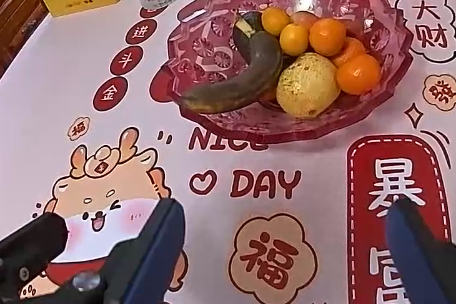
I need to know whether the pale yellow round fruit at pixel <306, 87> is too wide for fingers that open to 200 mm. Is it? Write 1 for yes and 0 for no. -> 0
For a robot that picked up the bowl at pixel <202, 50>, which way would it carry it to reach the pale yellow round fruit at pixel <306, 87>, left or right in the frame? -> right
